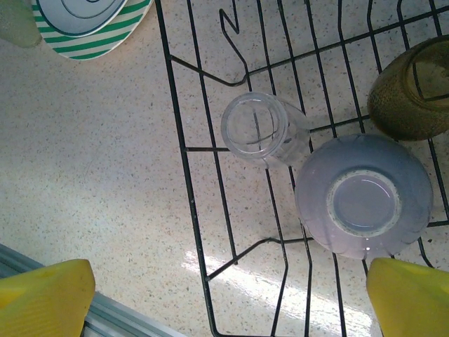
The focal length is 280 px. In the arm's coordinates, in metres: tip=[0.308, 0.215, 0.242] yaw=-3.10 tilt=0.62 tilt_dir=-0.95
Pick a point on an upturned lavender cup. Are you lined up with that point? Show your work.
Upturned lavender cup: pixel (363, 197)
Going straight down, the gripper lands at: (297, 217)
Error right in the image ≈ 0.053 m
Error up in the image ≈ 0.020 m
Image right, in the arm's axes = (cos(yaw), sin(yaw)) = (cos(-3.10), sin(-3.10)) = (-0.999, -0.042)
Image up, in the arm's axes = (-sin(yaw), cos(yaw)) = (0.042, -0.999)
Move = error right · image right + error up · image up = 0.053 · (-0.999, -0.042) + 0.020 · (0.042, -0.999) = (-0.052, -0.022) m
Target = tip + move = (0.308, 0.215) + (-0.052, -0.022) = (0.256, 0.193) m
Length of the move = √((-0.052)² + (-0.022)²) = 0.056 m
Lined up (within 0.02 m)? 0.056 ≥ 0.02, so no
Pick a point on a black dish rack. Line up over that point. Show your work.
Black dish rack: pixel (184, 149)
Going straight down, the gripper lands at: (297, 217)
Error right in the image ≈ -0.085 m
Error up in the image ≈ 0.061 m
Image right, in the arm's axes = (cos(yaw), sin(yaw)) = (cos(-3.10), sin(-3.10)) = (-0.999, -0.042)
Image up, in the arm's axes = (-sin(yaw), cos(yaw)) = (0.042, -0.999)
Move = error right · image right + error up · image up = -0.085 · (-0.999, -0.042) + 0.061 · (0.042, -0.999) = (0.087, -0.057) m
Target = tip + move = (0.308, 0.215) + (0.087, -0.057) = (0.395, 0.158) m
Length of the move = √(0.087² + (-0.057)²) = 0.104 m
Lined up before the move (within 0.02 m)? 0.104 ≥ 0.02, so no
